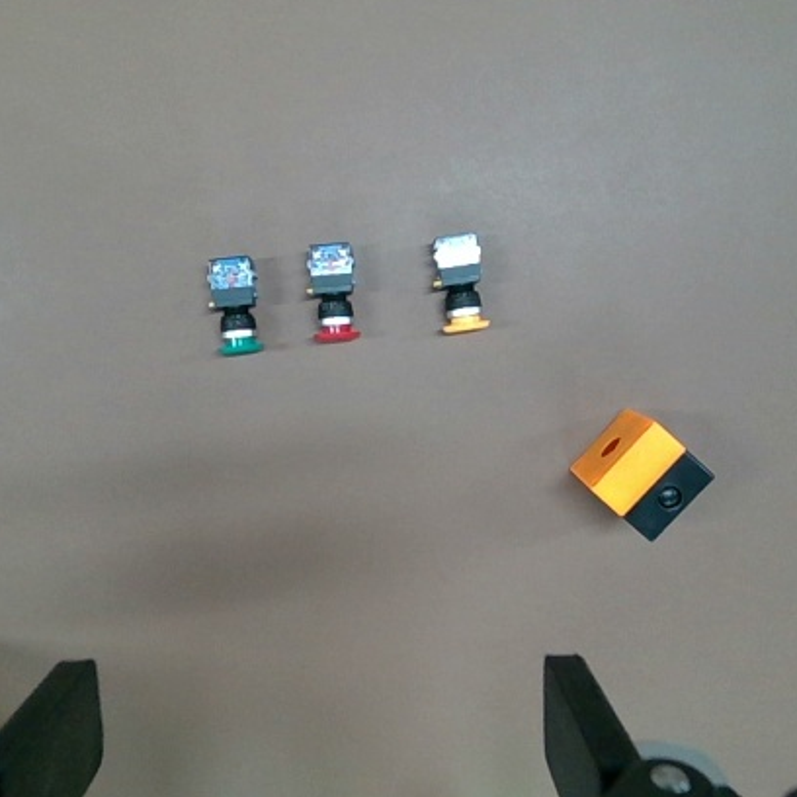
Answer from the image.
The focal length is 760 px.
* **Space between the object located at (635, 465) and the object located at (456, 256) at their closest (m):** 0.13
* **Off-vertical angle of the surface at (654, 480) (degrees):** 89
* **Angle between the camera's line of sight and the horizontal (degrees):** 82
